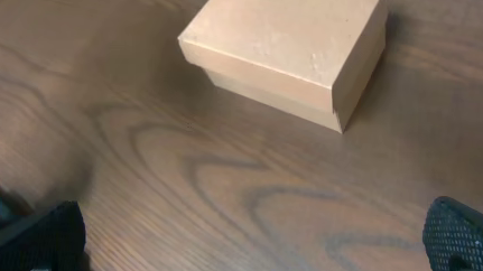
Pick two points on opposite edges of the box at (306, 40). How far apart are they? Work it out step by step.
Physical size ≈ 21.4 cm
Edges: (207, 3), (374, 66)
Size in the image = √((374 − 207)² + (66 − 3)²) = 178 px
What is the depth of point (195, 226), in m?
0.414
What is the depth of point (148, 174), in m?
0.471
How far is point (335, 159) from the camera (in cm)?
40.5
